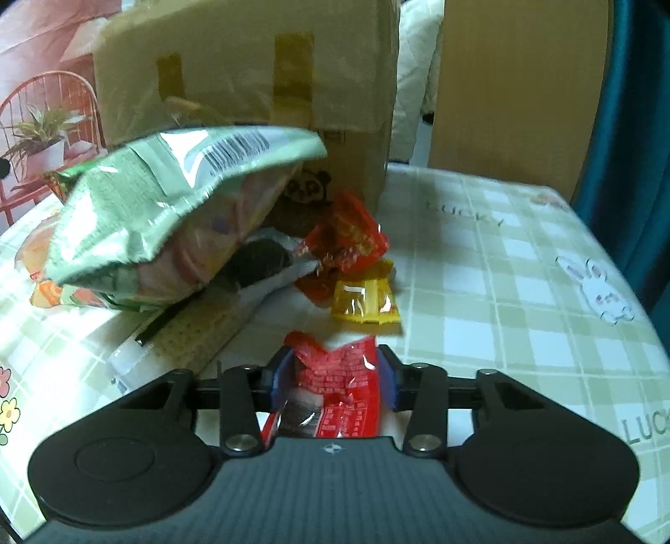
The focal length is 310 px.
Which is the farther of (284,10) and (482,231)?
(482,231)

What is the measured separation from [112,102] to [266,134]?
0.701 ft

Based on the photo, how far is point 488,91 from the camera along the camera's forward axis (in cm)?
43.2

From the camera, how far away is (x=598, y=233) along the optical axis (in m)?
0.370

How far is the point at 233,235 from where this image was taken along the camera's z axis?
0.151 meters

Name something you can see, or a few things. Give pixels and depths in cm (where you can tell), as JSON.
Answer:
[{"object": "blue curtain", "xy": [628, 126]}, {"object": "orange-red wrapper", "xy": [348, 239], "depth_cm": 22.1}, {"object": "flat beige packet", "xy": [197, 331], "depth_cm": 16.6}, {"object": "checked tablecloth", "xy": [524, 293], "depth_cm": 21.5}, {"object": "red snack packet", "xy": [335, 377], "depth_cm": 12.6}, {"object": "small yellow packet", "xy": [364, 301], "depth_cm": 19.9}]

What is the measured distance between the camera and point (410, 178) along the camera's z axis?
37.8 centimetres

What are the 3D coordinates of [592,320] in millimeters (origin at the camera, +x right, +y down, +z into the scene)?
(214, 36, 188)

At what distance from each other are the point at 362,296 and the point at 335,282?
2.3 centimetres

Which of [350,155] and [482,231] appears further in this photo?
[482,231]

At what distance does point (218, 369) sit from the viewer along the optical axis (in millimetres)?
169

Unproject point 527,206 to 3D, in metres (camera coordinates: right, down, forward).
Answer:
(0.252, -0.091, 0.339)

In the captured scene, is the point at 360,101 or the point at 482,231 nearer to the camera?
the point at 360,101

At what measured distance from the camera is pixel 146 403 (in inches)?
2.75

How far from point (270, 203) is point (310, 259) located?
0.066 meters

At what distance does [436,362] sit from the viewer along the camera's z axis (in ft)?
0.567

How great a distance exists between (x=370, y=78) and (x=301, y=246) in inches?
5.28

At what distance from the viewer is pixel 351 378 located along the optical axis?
0.410 feet
